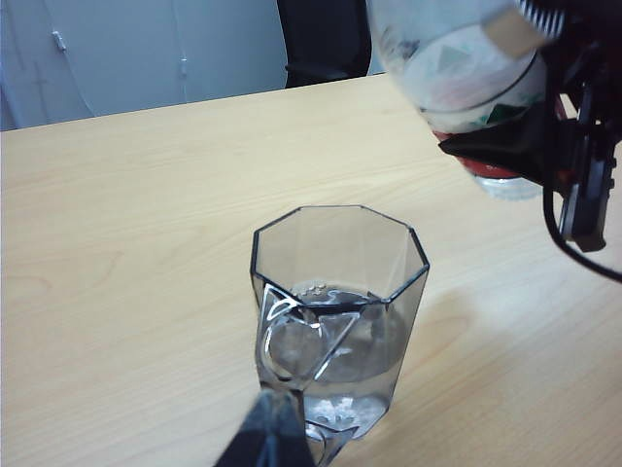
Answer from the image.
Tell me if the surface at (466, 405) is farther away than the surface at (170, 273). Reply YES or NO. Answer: NO
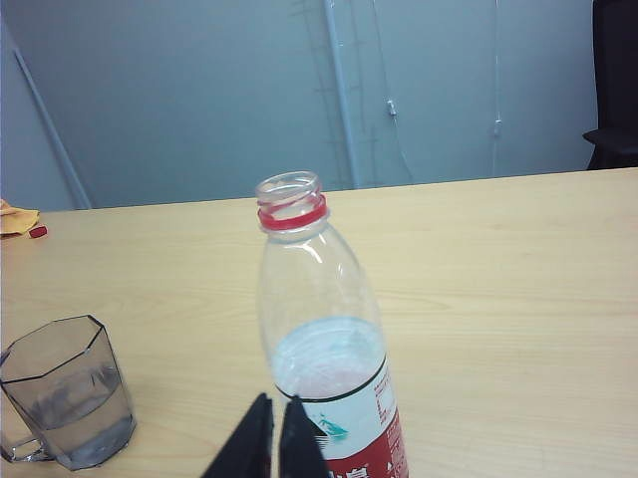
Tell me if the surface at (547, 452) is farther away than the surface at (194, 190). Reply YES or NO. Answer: NO
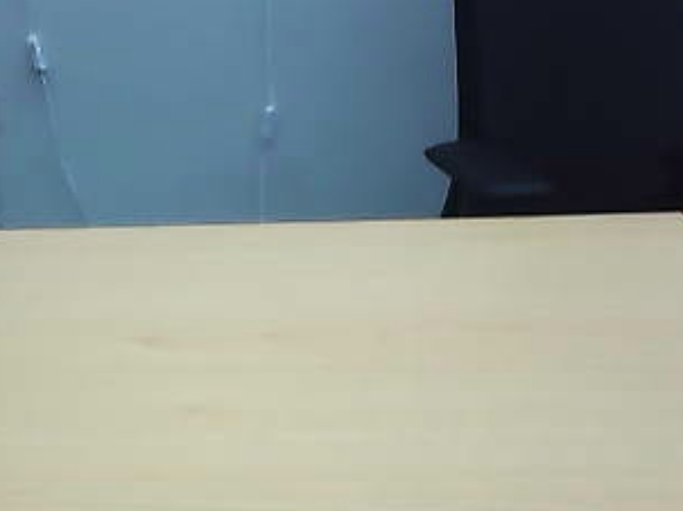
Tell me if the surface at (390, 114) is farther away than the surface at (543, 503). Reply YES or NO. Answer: YES
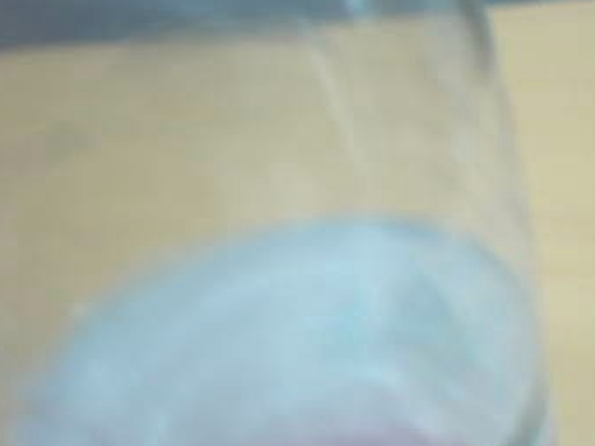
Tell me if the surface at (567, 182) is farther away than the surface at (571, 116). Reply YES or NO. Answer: NO
